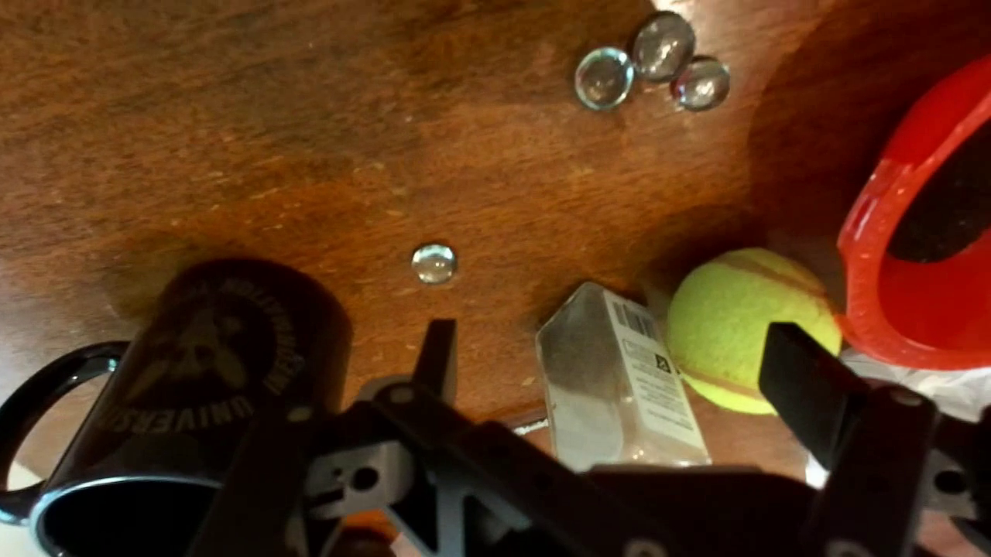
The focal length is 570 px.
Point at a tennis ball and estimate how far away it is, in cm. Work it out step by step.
Position in the image: (735, 328)
Endpoints: (688, 384), (809, 271)
Apparent span = sqrt((809 - 688)^2 + (384 - 271)^2) = 166 px
Actual span: about 6.1 cm
Depth = focal length * actual span / apparent span = 570 * 6.1 / 166 = 20.9 cm
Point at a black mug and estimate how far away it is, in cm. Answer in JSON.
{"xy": [224, 363], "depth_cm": 18.3}
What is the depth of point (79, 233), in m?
0.214
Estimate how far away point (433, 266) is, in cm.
23.0
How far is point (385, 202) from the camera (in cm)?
21.5
